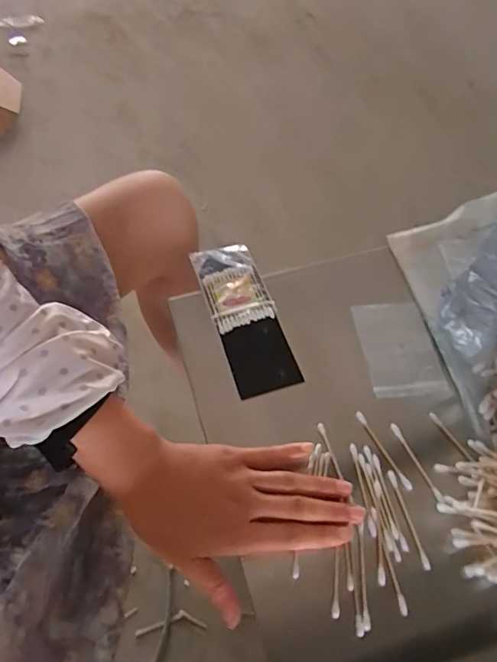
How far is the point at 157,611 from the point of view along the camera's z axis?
767 millimetres

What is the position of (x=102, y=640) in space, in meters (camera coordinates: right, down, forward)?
(-0.102, 0.216, 0.334)

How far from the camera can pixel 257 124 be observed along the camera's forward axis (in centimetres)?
166.7

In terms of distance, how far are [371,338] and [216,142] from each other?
136.7 cm

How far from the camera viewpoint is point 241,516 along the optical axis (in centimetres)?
34.0

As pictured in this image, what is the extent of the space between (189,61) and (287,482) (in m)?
1.786

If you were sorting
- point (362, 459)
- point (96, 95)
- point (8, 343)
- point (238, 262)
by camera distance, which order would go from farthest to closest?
point (96, 95) → point (238, 262) → point (362, 459) → point (8, 343)

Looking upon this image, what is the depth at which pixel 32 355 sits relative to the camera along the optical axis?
290 millimetres

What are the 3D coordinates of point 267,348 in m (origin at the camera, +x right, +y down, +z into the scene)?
(0.018, 0.017, 0.461)

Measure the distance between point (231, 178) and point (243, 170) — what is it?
53 millimetres

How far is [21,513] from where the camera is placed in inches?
15.58

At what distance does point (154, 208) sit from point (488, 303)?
37.6cm

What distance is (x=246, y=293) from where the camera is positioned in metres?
0.491

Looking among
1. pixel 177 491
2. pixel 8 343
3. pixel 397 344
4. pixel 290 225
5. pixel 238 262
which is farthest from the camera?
pixel 290 225

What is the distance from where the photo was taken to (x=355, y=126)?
174.3cm

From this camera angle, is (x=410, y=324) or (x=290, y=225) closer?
(x=410, y=324)

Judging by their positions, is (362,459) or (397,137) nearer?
(362,459)

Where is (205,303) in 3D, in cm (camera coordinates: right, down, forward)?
(-4.4, -2.8, 48.8)

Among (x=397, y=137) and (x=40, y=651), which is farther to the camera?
(x=397, y=137)

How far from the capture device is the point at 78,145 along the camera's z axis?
1639 millimetres

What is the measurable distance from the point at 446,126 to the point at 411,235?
1444 millimetres

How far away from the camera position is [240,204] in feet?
5.143

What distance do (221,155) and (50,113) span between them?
647 mm
